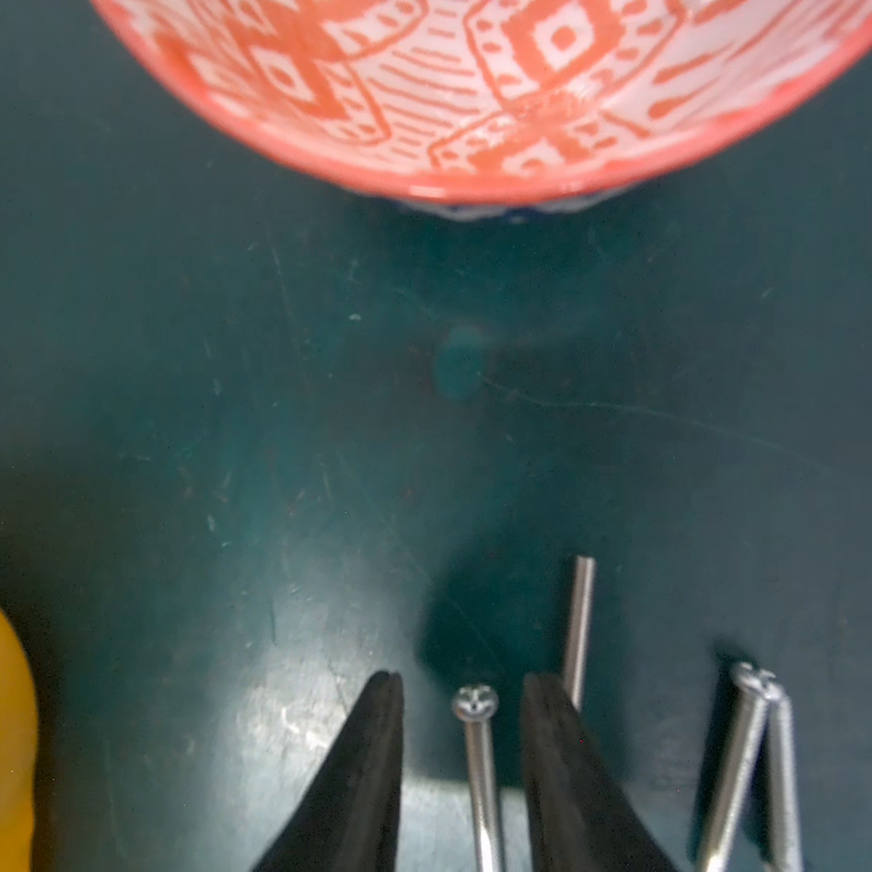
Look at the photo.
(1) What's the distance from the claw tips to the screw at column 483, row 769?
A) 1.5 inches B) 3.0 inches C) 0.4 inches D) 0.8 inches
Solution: D
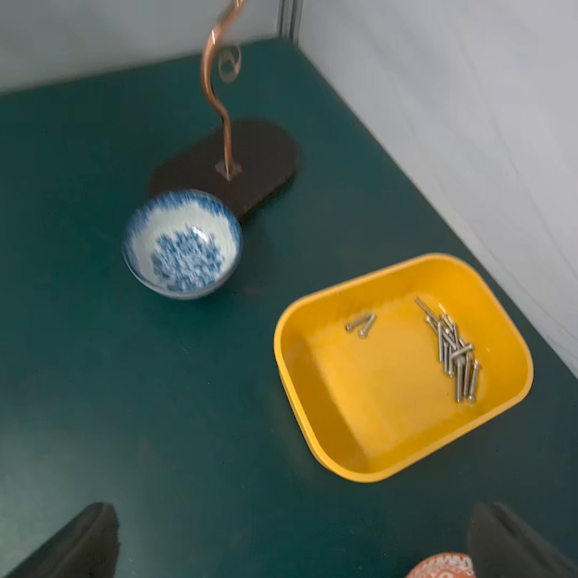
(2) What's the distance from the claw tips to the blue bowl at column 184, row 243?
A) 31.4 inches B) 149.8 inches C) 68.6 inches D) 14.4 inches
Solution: D
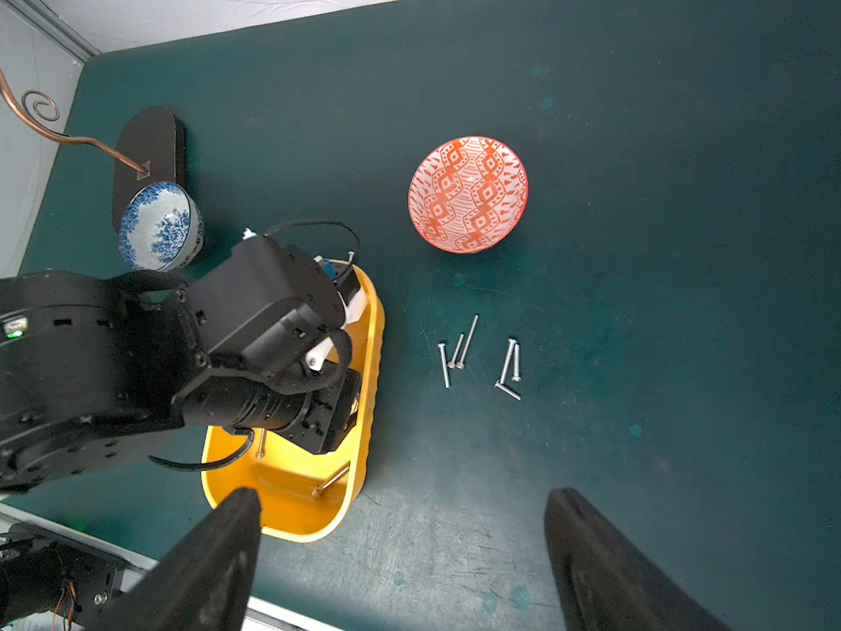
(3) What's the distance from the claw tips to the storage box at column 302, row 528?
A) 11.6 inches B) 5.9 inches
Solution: A
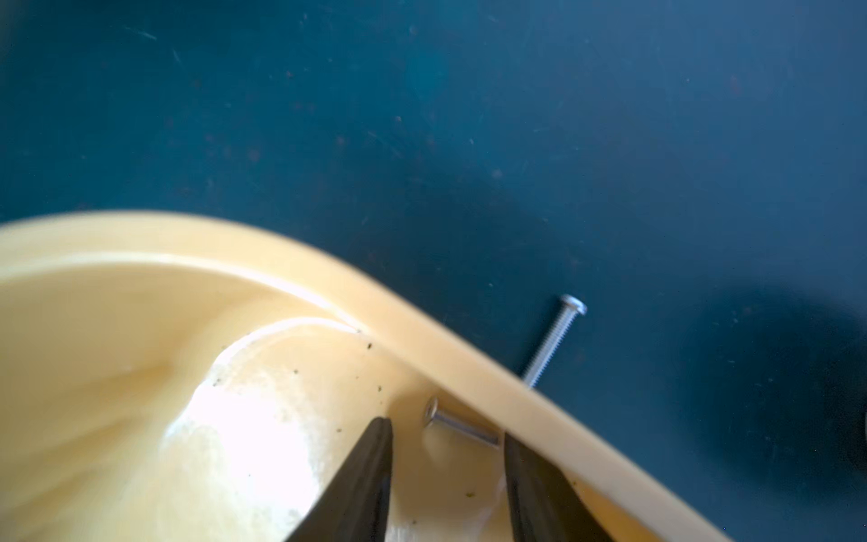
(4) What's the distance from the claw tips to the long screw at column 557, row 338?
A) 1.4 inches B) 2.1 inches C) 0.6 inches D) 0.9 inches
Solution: B
